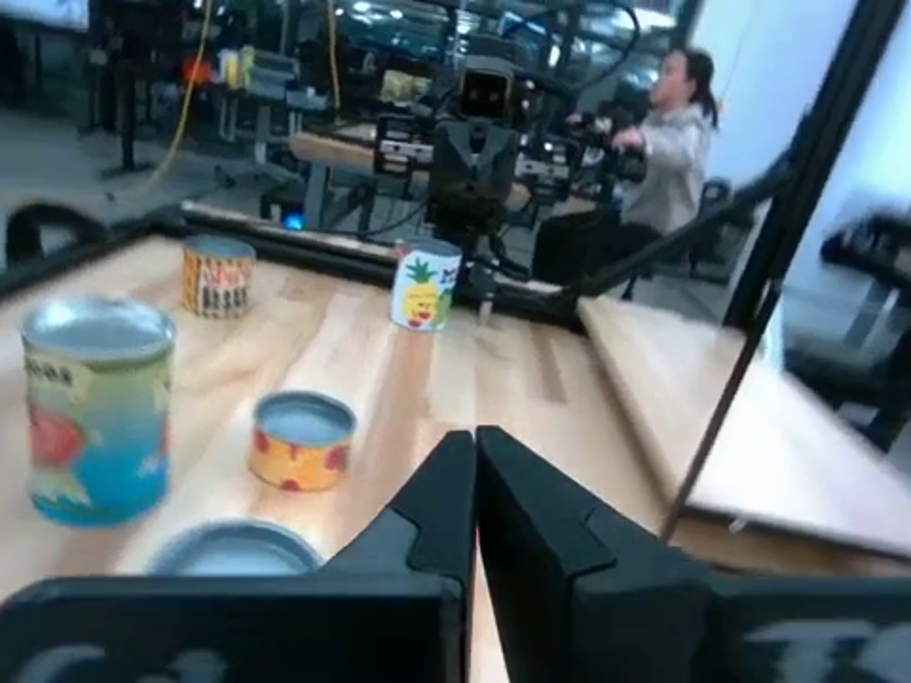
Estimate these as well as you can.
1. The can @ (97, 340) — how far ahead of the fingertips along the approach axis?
0.176 m
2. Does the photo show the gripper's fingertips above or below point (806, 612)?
Above
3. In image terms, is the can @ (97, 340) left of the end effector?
Yes
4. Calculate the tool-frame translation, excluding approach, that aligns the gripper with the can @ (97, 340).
0.160 m left, 0.040 m down
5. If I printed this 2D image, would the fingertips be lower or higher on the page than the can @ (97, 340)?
Lower
